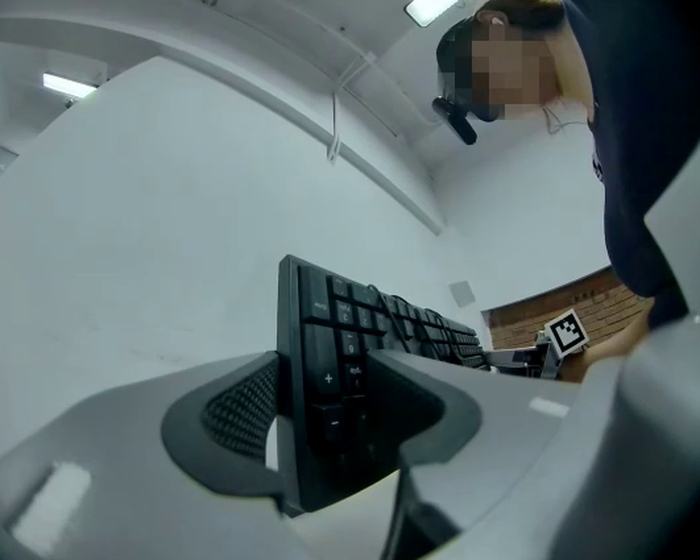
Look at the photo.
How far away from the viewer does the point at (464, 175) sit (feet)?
6.2 feet
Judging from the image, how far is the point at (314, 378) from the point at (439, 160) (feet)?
9.2 feet
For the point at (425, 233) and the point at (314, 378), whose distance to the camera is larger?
The point at (425, 233)
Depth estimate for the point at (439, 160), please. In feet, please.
7.0 feet
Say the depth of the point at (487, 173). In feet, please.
5.6 feet
